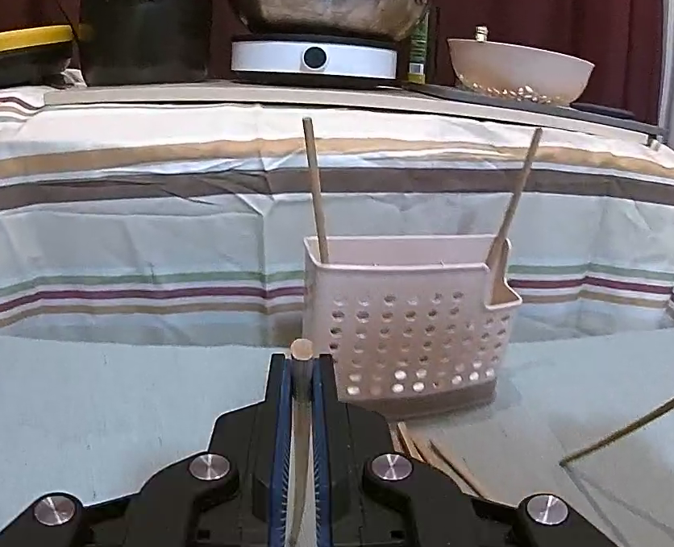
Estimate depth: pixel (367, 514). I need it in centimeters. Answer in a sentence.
By my estimate, pixel (367, 514) is 7.3 centimetres from the camera.
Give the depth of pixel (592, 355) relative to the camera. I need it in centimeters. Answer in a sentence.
In this image, the depth of pixel (592, 355) is roughly 52.8 centimetres.
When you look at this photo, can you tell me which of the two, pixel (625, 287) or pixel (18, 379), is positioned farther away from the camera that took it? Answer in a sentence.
Of pixel (625, 287) and pixel (18, 379), the more distant from the viewpoint is pixel (625, 287).
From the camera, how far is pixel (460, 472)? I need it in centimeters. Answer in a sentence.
The depth at pixel (460, 472) is 36.0 centimetres.
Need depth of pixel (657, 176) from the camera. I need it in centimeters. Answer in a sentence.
The distance from the camera to pixel (657, 176) is 59.3 centimetres.
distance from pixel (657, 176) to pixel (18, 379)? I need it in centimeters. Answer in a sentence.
The real-world distance between pixel (657, 176) and pixel (18, 379) is approximately 82.3 centimetres.
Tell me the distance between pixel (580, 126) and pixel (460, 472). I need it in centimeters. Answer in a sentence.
The estimated distance from pixel (460, 472) to pixel (580, 126) is 51.6 centimetres.
